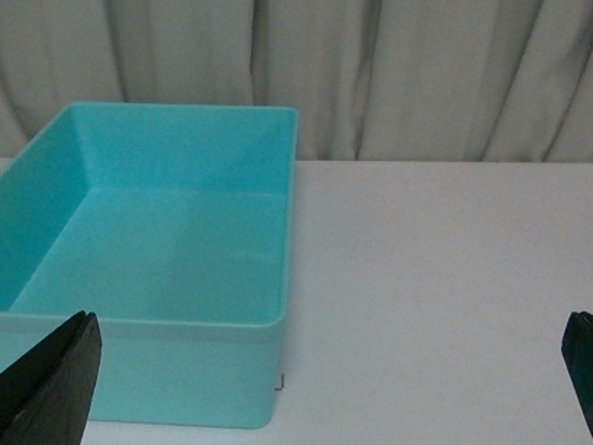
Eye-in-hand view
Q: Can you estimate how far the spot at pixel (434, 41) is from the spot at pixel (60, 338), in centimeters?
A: 57.4 cm
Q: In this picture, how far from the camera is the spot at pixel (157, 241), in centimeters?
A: 55.1 cm
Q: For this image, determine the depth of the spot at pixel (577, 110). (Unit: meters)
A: 0.650 m
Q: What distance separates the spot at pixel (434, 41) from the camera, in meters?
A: 0.594 m
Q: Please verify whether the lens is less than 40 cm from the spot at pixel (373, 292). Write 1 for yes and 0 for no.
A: 0
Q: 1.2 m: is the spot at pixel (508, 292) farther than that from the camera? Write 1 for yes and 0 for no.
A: 0
